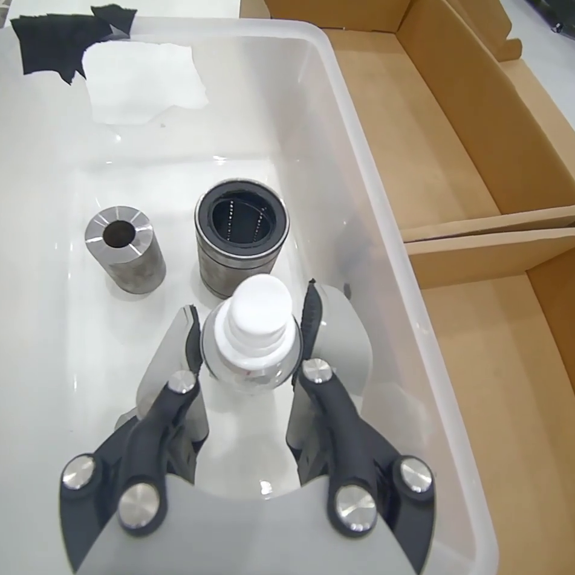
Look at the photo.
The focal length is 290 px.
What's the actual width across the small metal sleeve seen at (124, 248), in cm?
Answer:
Roughly 3.6 cm.
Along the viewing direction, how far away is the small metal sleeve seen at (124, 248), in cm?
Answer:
It's roughly 16.2 cm from the lens.
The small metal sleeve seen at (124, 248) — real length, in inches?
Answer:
2.3 in or so.
